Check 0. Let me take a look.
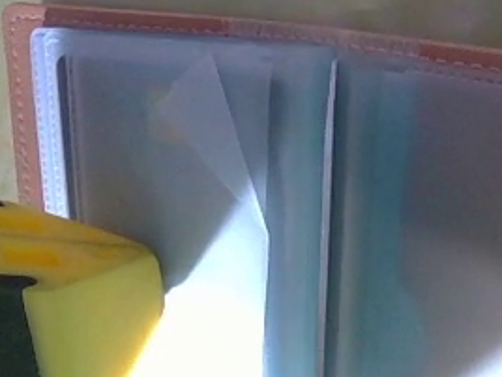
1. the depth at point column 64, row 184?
16.7 cm
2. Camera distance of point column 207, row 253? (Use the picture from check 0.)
15.1 cm
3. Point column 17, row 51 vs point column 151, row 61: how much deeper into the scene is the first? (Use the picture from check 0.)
2.4 cm
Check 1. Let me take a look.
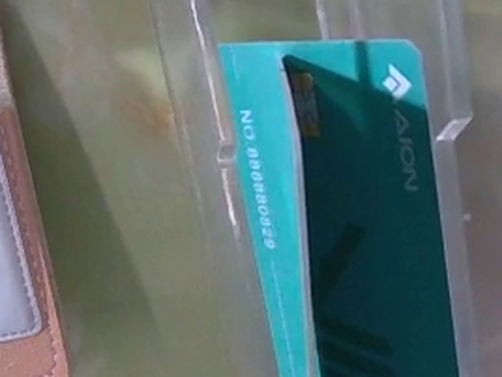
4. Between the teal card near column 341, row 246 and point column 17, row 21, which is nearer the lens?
the teal card near column 341, row 246
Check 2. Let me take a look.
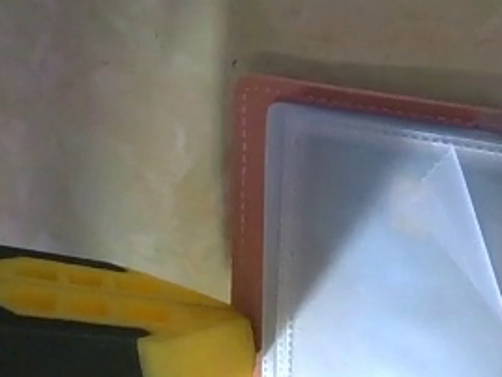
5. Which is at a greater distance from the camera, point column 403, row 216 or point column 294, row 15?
point column 294, row 15
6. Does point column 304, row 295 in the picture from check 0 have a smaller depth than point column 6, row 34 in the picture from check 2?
yep
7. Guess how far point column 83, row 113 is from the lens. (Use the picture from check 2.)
22.1 cm
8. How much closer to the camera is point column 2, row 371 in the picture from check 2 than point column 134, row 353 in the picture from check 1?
3.1 cm
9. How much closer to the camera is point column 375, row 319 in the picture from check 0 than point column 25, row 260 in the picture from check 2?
4.5 cm
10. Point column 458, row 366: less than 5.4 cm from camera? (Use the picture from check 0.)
nope
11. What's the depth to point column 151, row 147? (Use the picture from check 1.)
15.4 cm
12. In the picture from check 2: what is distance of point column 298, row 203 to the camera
15.6 cm
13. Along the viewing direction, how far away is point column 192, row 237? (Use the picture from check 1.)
15.9 cm
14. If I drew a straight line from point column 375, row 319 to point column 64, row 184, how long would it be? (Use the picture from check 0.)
7.6 cm
